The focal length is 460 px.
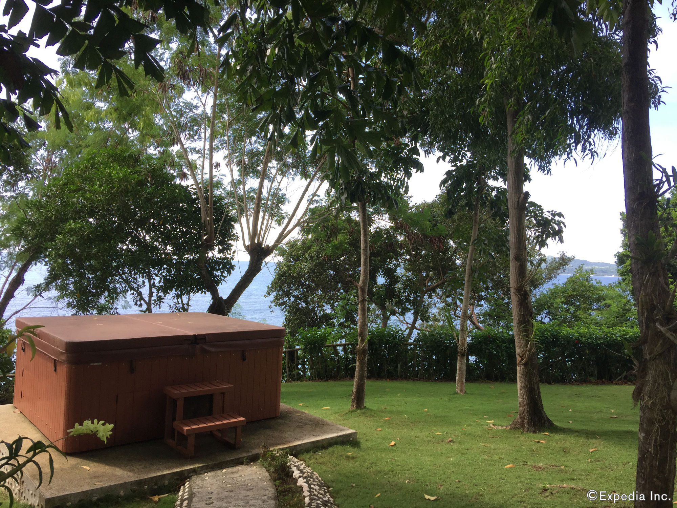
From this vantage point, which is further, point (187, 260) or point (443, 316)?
point (443, 316)

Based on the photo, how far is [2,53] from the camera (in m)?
1.99

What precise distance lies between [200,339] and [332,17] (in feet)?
11.8

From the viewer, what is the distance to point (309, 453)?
4578 millimetres

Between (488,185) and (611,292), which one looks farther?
(611,292)

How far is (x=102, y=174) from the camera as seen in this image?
9.35 m

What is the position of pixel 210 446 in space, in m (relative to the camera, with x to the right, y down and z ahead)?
(-1.24, 1.87, 4.46)

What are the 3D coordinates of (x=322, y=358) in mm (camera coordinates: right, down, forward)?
(-356, 2320, 10180)

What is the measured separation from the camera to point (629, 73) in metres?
2.88

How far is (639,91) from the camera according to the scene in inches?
112

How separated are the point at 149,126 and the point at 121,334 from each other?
842 cm

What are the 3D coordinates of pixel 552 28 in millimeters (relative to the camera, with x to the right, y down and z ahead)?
(2130, -2248, 4582)

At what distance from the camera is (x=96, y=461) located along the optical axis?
3.93 meters

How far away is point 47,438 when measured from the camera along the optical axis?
14.6 ft

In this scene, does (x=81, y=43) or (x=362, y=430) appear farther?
(x=362, y=430)

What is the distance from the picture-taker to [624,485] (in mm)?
3578

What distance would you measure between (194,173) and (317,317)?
223 inches

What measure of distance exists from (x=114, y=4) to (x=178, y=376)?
3532mm

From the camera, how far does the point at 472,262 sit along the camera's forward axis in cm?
856

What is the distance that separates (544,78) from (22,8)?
4986 mm

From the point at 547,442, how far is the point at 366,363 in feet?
8.14

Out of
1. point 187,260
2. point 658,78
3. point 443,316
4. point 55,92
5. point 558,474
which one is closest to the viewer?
point 55,92

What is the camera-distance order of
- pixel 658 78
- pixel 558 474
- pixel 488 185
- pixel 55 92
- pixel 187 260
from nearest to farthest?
pixel 55 92 → pixel 558 474 → pixel 658 78 → pixel 488 185 → pixel 187 260
